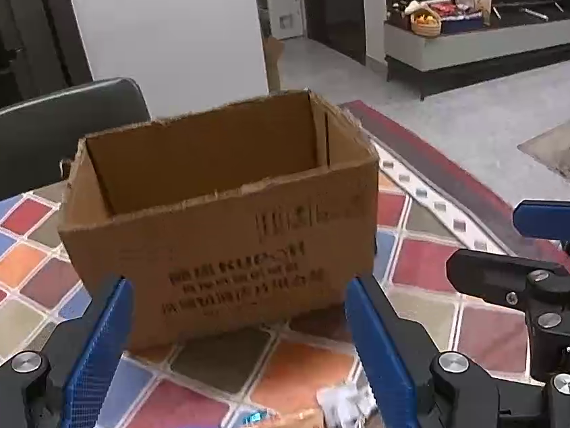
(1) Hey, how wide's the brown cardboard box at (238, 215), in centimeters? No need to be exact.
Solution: About 22 cm.
